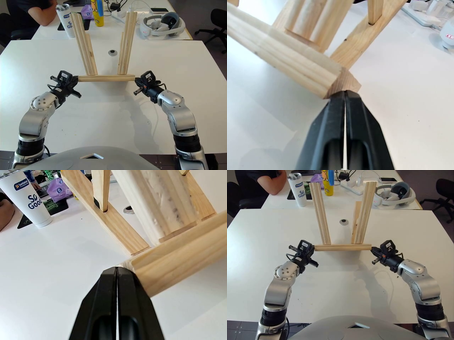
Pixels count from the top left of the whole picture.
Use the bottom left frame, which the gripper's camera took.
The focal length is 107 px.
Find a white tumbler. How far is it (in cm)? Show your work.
Position in the image: (26, 200)
Opposite edges: (16, 205), (36, 192)
Span in the image = √((36 − 16)² + (205 − 192)²) = 24 px
True span ≈ 7.9 cm
Distance = focal length × true span ÷ span in the image = 107 × 7.9 ÷ 24 = 35.2 cm
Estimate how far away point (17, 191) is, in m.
0.32
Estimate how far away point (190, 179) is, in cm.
17.6
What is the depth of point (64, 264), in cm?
25.3
